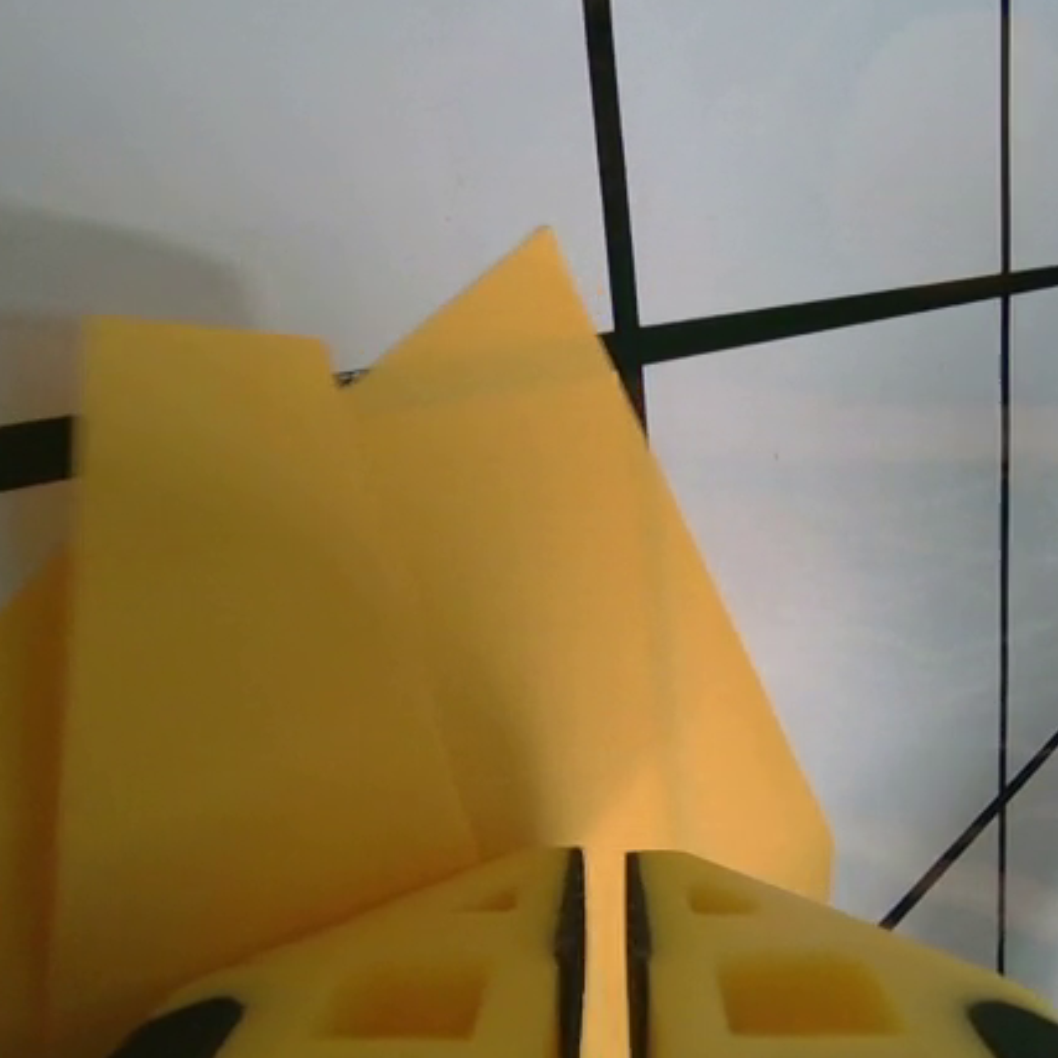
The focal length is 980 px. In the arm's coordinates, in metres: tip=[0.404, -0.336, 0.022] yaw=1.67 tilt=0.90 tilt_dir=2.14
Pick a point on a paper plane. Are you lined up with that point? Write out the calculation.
Paper plane: pixel (427, 657)
Spot straight below the gripper: (539, 867)
Error right in the image ≈ -0.016 m
Error up in the image ≈ 0.025 m
Image right, in the arm's axes = (cos(yaw), sin(yaw)) = (cos(1.67), sin(1.67)) = (-0.099, 0.995)
Image up, in the arm's axes = (-sin(yaw), cos(yaw)) = (-0.995, -0.099)
Move = error right × image right + error up × image up = -0.016 × (-0.099, 0.995) + 0.025 × (-0.995, -0.099) = (-0.023, -0.018) m
Target = tip + move = (0.404, -0.336) + (-0.023, -0.018) = (0.381, -0.354) m
Length of the move = √((-0.023)² + (-0.018)²) = 0.029 m
Lined up (within 0.02 m)? 0.029 ≥ 0.02, so no
